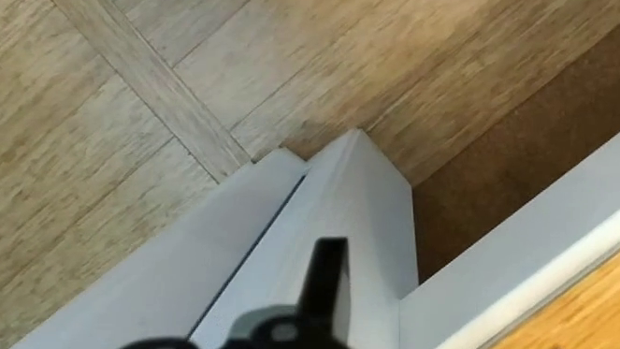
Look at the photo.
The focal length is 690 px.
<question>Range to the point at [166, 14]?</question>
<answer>Around 121 cm</answer>
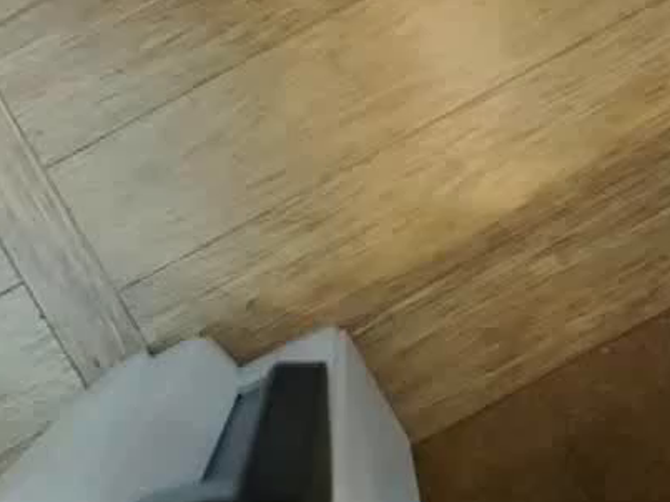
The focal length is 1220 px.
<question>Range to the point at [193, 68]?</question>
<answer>Around 123 cm</answer>
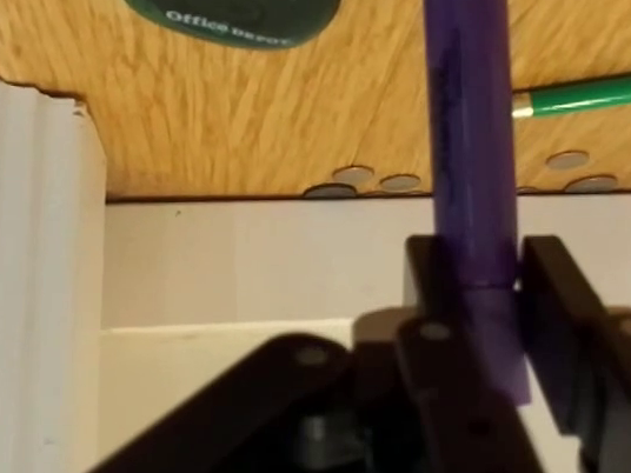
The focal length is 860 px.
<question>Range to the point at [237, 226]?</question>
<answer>Around 37 cm</answer>
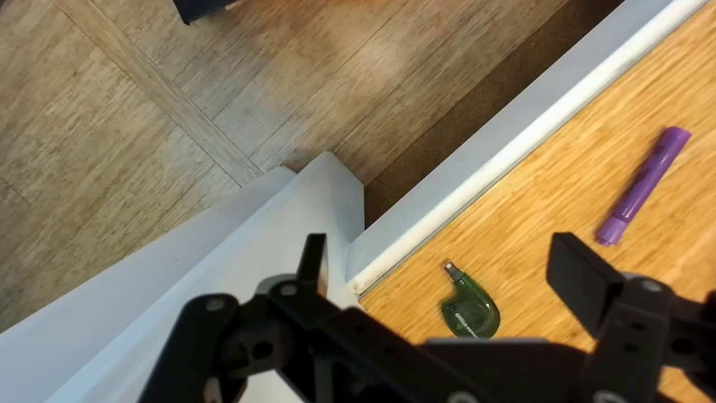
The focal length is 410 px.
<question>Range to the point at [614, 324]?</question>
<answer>Around 9 cm</answer>
